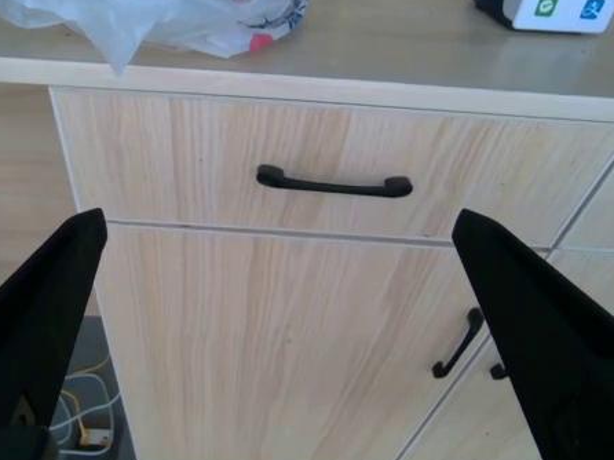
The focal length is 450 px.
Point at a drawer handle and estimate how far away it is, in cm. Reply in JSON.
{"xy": [395, 189], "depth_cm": 36.7}
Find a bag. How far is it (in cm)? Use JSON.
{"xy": [218, 19], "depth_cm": 30.1}
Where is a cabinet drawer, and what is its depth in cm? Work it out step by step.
Pixel: (170, 152)
Opposite edges: (70, 153), (589, 186)
Apparent size = √((589 − 70)² + (186 − 153)²) = 520 px
Real size ≈ 41.9 cm
Distance = focal length × real size / apparent size = 450 × 41.9 / 520 = 36.3 cm
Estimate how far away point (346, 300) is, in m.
0.47
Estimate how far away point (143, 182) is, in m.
0.39
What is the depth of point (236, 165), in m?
0.38
